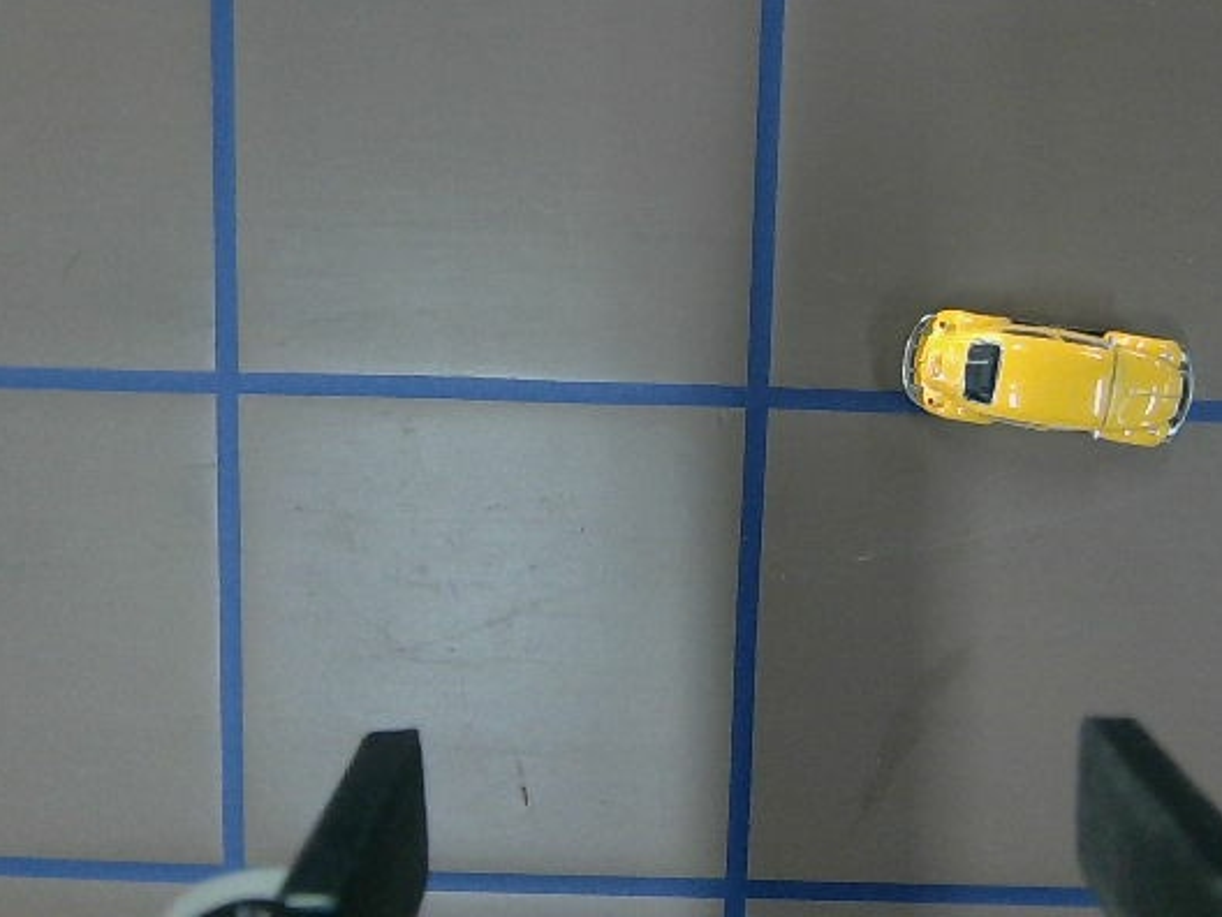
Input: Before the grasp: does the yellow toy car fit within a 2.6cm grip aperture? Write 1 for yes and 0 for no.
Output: 0
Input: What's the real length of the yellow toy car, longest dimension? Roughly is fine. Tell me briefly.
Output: 12cm end to end.
